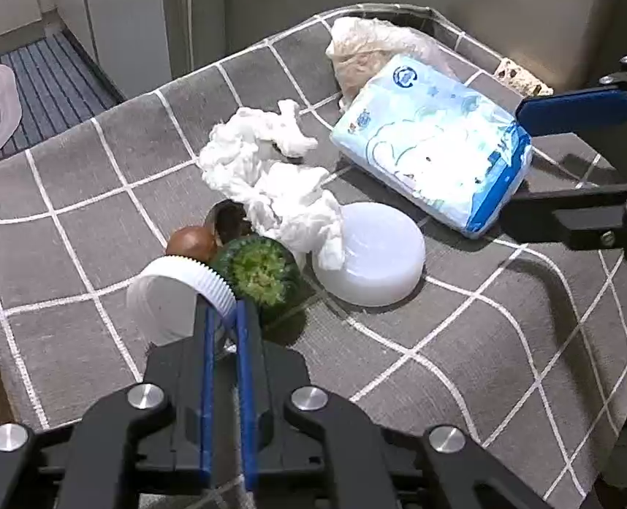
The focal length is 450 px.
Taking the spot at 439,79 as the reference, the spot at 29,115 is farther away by 68 cm.
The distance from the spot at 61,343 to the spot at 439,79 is 18 cm.
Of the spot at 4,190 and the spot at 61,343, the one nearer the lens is the spot at 61,343.
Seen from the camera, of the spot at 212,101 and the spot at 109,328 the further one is the spot at 212,101.
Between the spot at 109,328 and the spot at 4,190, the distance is 7 cm.
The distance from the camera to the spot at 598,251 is 16 cm.
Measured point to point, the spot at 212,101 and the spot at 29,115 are 94 cm apart.
